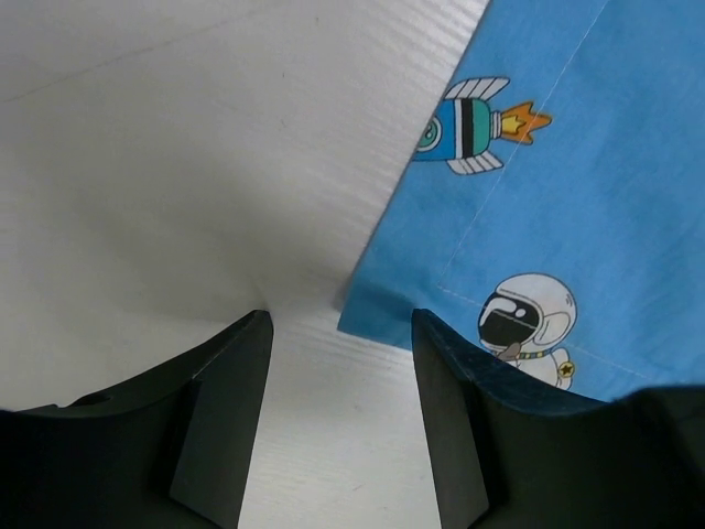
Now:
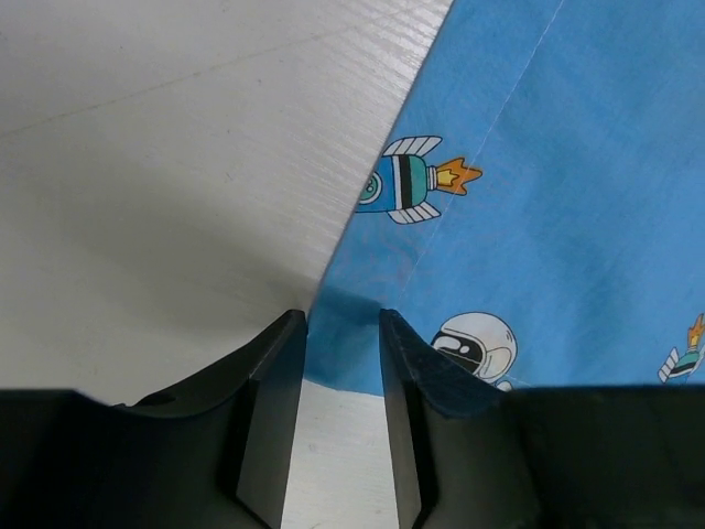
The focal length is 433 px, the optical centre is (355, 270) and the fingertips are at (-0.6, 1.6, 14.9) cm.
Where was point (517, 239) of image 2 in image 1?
[584, 195]
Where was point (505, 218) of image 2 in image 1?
[573, 171]
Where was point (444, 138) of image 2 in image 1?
[512, 79]
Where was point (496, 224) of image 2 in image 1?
[563, 177]
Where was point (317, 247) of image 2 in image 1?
[371, 200]
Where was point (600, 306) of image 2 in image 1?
[673, 272]
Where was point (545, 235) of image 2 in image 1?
[617, 191]
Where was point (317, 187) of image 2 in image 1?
[373, 136]
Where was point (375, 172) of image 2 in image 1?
[435, 117]
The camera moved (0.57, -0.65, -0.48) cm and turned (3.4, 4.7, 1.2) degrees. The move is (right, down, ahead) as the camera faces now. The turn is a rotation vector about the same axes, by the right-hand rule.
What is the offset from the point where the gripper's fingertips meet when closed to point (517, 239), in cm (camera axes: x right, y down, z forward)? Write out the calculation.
Same point in image 1: (584, 195)
Lens distortion: small, but the point shifts too little to triangulate reliably
Depth by eye ~ 14.6 cm
Right of the camera = (x - centre x) * depth / focal length = (517 - 355) * 14.6 / 433 = 5.5 cm
Down from the camera = (y - centre y) * depth / focal length = (239 - 270) * 14.6 / 433 = -1.0 cm
From the fingertips = (right, down, depth) - fingertips = (5.5, -1.0, 14.6) - (-0.6, 1.6, 14.9) = (6.1, -2.6, -0.3) cm
Would closing now pinch that exact spot? no
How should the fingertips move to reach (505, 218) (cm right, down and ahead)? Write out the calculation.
Same point in image 1: (573, 171)
Lens distortion: small, but the point shifts too little to triangulate reliably
Depth by eye ~ 14.3 cm
Right of the camera = (x - centre x) * depth / focal length = (505 - 355) * 14.3 / 433 = 5.0 cm
Down from the camera = (y - centre y) * depth / focal length = (218 - 270) * 14.3 / 433 = -1.7 cm
From the fingertips = (right, down, depth) - fingertips = (5.0, -1.7, 14.3) - (-0.6, 1.6, 14.9) = (5.6, -3.3, -0.6) cm
Would closing now pinch that exact spot? no
